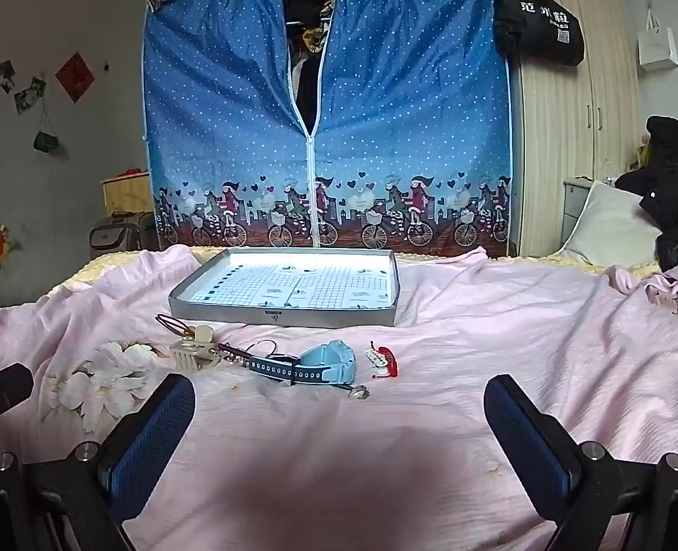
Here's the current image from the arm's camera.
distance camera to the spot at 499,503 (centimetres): 18.0
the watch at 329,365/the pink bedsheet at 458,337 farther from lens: pink bedsheet
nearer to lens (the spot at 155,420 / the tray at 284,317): spot at 155,420
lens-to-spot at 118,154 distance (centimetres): 235.7
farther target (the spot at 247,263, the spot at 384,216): spot at 384,216
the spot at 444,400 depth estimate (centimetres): 30.3
